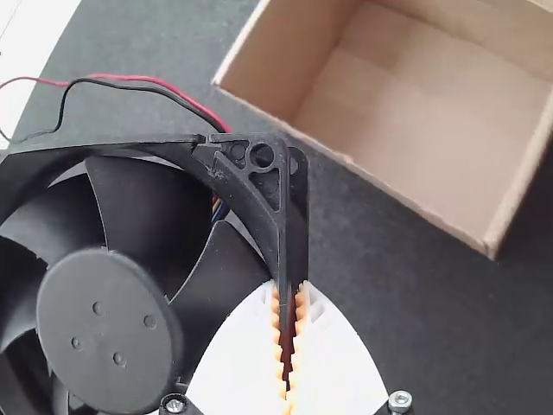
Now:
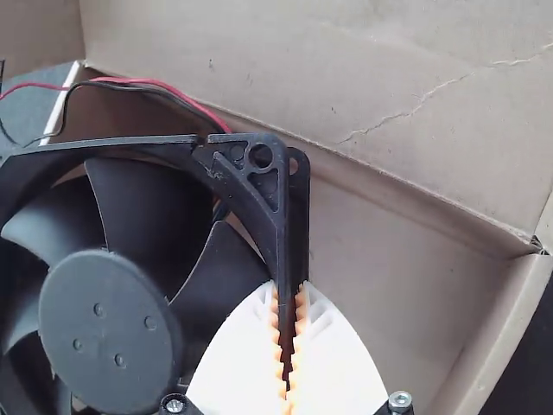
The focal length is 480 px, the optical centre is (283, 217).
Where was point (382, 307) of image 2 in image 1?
[490, 117]
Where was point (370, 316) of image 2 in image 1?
[483, 122]
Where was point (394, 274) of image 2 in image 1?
[497, 98]
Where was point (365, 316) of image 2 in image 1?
[480, 122]
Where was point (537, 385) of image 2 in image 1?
out of view
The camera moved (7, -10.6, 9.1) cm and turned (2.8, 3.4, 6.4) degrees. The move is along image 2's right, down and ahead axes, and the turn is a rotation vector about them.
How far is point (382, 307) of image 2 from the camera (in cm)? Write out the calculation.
In image 1: (490, 117)
Lens distortion: too large to triangulate
Depth by eye ~ 20.2 cm
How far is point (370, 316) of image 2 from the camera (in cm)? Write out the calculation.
In image 1: (483, 122)
Lens distortion: too large to triangulate
Depth by eye ~ 20.4 cm
